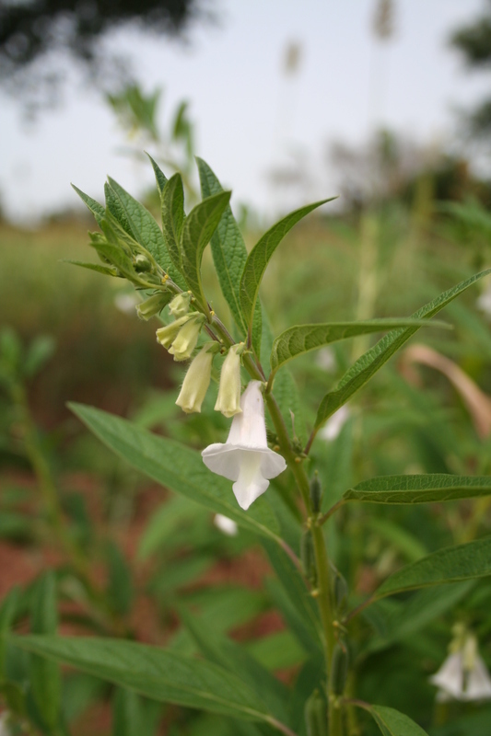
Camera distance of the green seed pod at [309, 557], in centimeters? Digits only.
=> 19.0
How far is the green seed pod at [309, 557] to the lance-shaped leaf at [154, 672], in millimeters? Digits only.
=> 57
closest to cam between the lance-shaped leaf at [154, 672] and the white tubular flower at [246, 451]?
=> white tubular flower
